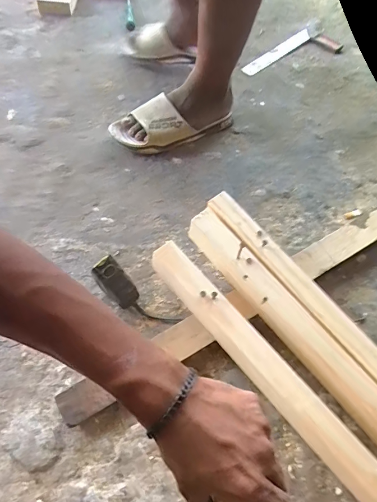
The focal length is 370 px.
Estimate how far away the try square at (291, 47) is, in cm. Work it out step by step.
Edge pixels: (241, 70), (341, 44)
True span ≈ 28.8 cm
Apparent span = √((341 − 241)² + (70 − 44)²) = 103 px
Depth = focal length × true span ÷ apparent span = 370 × 28.8 ÷ 103 = 103.5 cm
